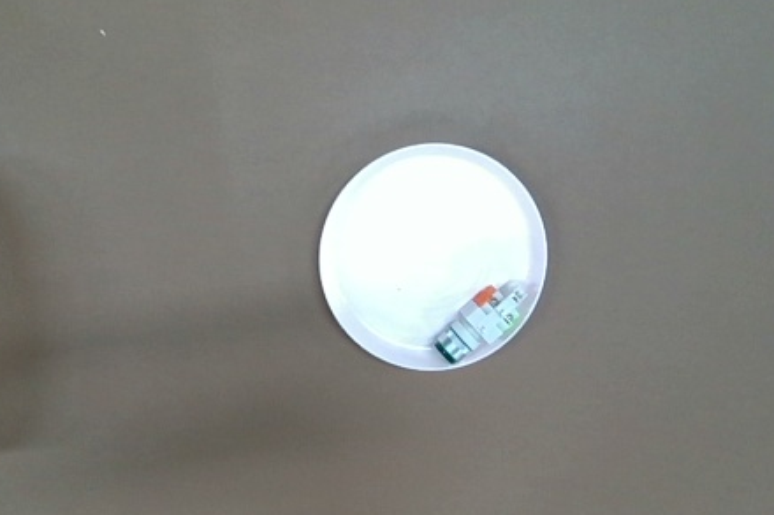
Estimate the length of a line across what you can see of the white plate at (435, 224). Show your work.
Actual size: about 18.4 cm
Edges: (321, 257), (546, 257)
Apparent size = 546 - 321 = 225 px
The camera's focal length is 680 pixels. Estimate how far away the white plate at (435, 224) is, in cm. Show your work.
Distance from the camera = focal length * actual size / apparent size = 680 * 18.4 / 225 = 55.6 cm
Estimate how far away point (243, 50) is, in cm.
54.2
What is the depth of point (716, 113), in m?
0.543
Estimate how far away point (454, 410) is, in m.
0.595
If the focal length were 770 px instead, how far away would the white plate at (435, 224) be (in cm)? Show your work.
Distance from the camera = focal length * actual size / apparent size = 770 * 18.4 / 225 = 63.0 cm
